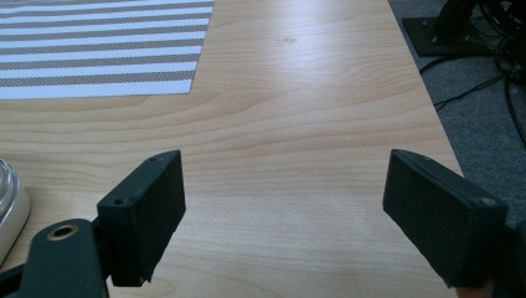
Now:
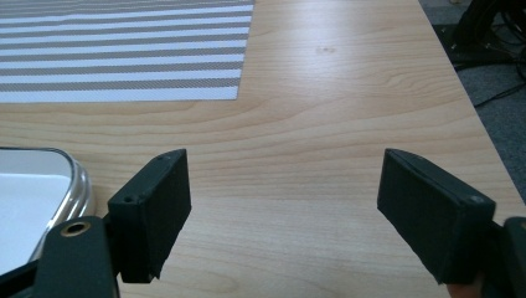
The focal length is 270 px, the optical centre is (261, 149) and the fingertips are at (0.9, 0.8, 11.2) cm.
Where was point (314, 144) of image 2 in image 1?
[265, 138]
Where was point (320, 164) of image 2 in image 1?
[270, 158]
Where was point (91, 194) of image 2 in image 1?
[19, 196]
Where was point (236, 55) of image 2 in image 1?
[193, 47]
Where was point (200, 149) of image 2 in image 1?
[147, 145]
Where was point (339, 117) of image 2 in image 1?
[293, 109]
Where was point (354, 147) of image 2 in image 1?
[306, 139]
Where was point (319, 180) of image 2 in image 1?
[268, 175]
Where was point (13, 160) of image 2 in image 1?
out of view
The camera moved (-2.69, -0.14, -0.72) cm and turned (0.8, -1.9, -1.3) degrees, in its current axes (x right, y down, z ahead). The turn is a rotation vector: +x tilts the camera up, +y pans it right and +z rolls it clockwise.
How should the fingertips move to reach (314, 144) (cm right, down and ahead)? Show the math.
Match in image 1: (265, 138)
Lens distortion: small
Without the rotation = (265, 138) rotated by (-0.8, 1.9, 1.3) degrees = (274, 142)
Shift in x = 274 - 314 = -40 px
Pixels from centre = 274 - 261 = 13 px
Depth = (focal length * move right - pixels from centre * move ahead) / shift = (270 * (-2.69) - 13 * (-0.72)) / (-40) = (-726.3 - (-9.36)) / (-40) = -716.94 / (-40) = 17.9 cm
Right of the camera = (x - centre x) * depth / focal length = (314 - 261) * 17.9 / 270 = 3.5 cm
Down from the camera = (y - centre y) * depth / focal length = (144 - 149) * 17.9 / 270 = -0.3 cm
From the fingertips = (right, down, depth) - fingertips = (3.5, -0.3, 17.9) - (0.9, 0.8, 11.2) = (2.6, -1.1, 6.7) cm
Would closing now pinch that exact spot? no
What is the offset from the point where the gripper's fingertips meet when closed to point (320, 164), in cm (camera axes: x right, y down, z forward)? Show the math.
Match in image 1: (270, 158)
Lens distortion: small
Without the rotation = (270, 158) rotated by (-0.8, 1.9, 1.3) degrees = (279, 162)
Shift in x = 279 - 320 = -41 px
Pixels from centre = 279 - 261 = 18 px
Depth = (focal length * move right - pixels from centre * move ahead) / shift = (270 * (-2.69) - 18 * (-0.72)) / (-41) = (-726.3 - (-12.96)) / (-41) = -713.34 / (-41) = 17.4 cm
Right of the camera = (x - centre x) * depth / focal length = (320 - 261) * 17.4 / 270 = 3.8 cm
Down from the camera = (y - centre y) * depth / focal length = (164 - 149) * 17.4 / 270 = 1.0 cm
From the fingertips = (right, down, depth) - fingertips = (3.8, 1.0, 17.4) - (0.9, 0.8, 11.2) = (2.9, 0.2, 6.2) cm
Would closing now pinch that exact spot? no
